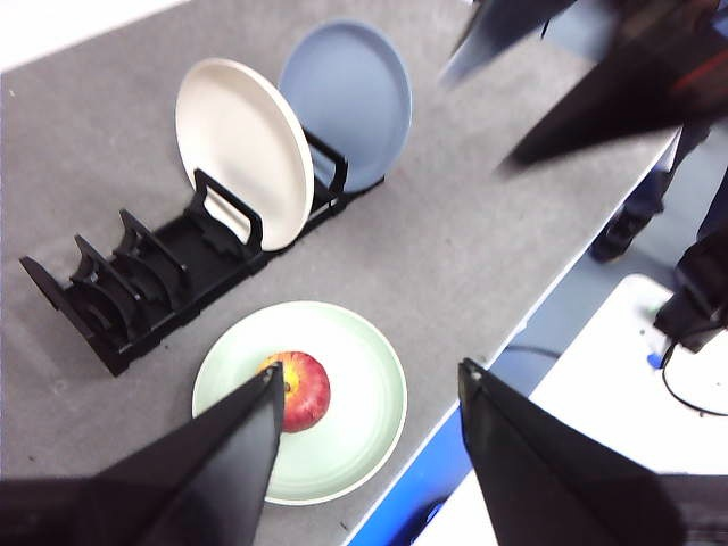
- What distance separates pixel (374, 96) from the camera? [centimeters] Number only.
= 61.3
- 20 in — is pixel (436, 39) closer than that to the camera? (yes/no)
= no
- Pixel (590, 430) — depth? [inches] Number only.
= 20.5
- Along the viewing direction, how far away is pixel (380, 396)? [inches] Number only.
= 20.3
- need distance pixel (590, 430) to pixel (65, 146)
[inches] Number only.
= 28.1
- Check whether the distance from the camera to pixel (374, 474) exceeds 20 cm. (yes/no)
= yes
